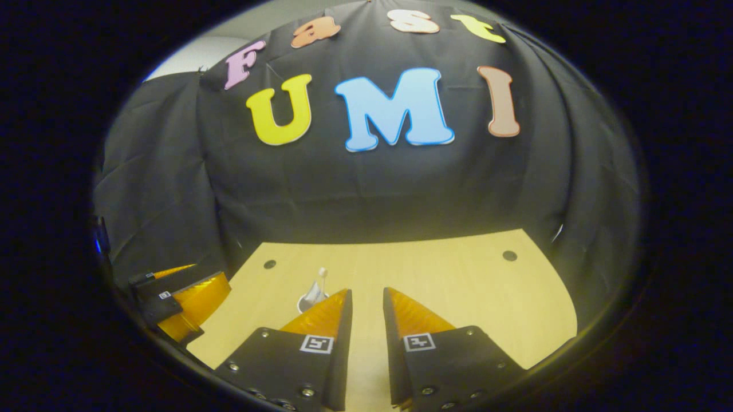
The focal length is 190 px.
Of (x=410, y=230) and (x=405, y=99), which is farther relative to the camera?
(x=410, y=230)

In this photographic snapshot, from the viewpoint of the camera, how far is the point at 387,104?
46.1cm

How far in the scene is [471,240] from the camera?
1.915 ft

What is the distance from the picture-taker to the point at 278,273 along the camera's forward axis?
57.6 centimetres

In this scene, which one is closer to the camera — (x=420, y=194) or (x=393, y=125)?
(x=393, y=125)

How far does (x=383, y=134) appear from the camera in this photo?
0.507 meters

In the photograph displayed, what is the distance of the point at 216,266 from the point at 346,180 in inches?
37.91

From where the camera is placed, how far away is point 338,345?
2.56 inches

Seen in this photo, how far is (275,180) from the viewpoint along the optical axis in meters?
0.654

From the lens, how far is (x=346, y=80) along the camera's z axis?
451mm

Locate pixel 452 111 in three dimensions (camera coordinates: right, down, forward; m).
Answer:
(0.252, -0.335, 0.430)

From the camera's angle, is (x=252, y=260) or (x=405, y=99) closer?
(x=405, y=99)

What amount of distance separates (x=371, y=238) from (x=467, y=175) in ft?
1.412

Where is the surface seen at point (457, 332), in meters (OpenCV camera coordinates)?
(0.045, 0.069, 0.064)

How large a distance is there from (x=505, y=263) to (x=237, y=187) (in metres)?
1.101

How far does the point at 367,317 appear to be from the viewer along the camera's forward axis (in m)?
0.389

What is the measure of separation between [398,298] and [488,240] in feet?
1.987

